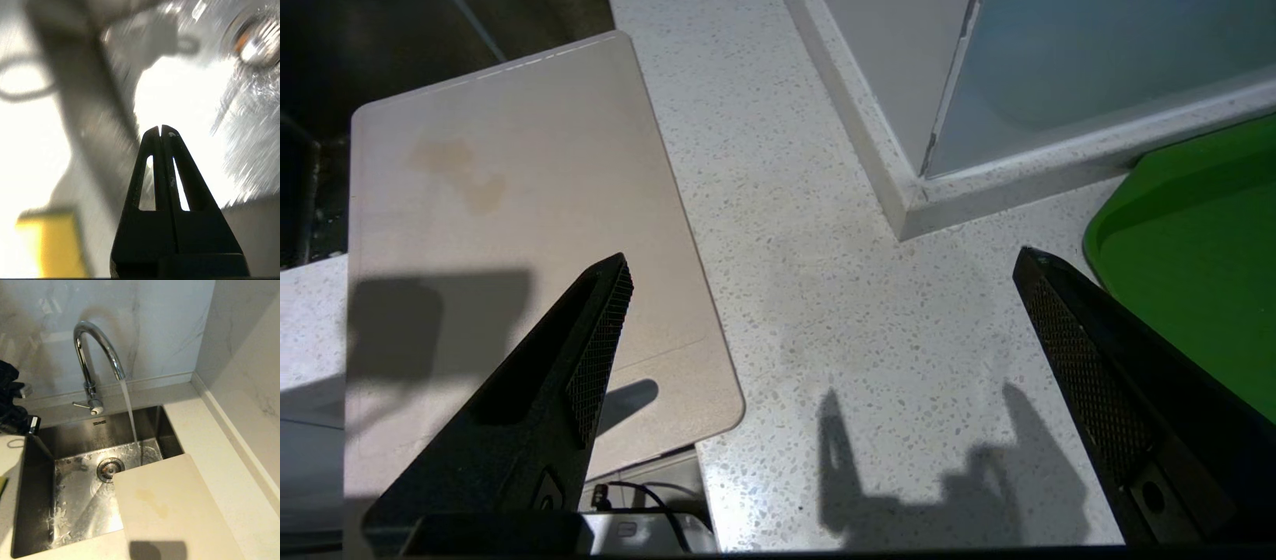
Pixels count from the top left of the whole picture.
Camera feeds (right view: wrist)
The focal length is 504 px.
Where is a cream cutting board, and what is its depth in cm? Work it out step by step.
Position in the image: (498, 232)
Endpoints: (346, 330), (689, 227)
Apparent span = √((689 − 346)² + (330 − 227)²) = 358 px
Real span ≈ 25.3 cm
Distance = focal length × real span / apparent span = 504 × 25.3 / 358 = 35.6 cm
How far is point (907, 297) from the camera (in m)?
0.34
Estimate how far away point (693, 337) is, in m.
0.33
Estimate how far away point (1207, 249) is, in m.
0.34
